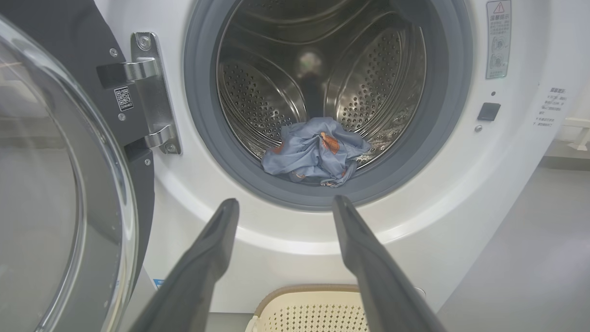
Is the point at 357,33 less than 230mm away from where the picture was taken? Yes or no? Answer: no
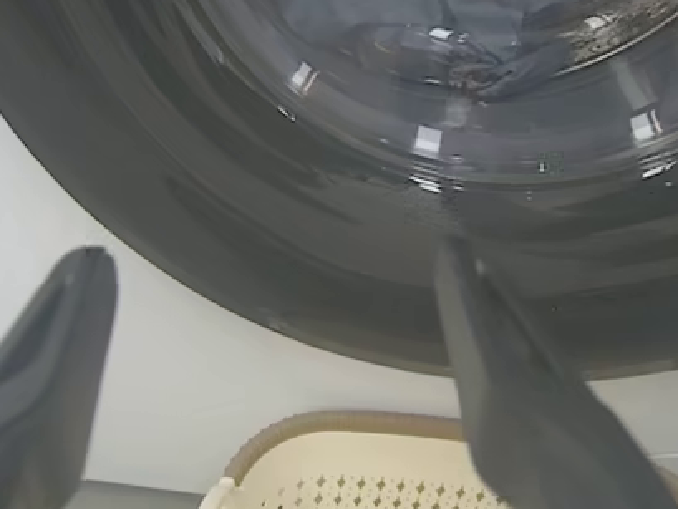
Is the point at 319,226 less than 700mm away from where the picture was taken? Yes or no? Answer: yes
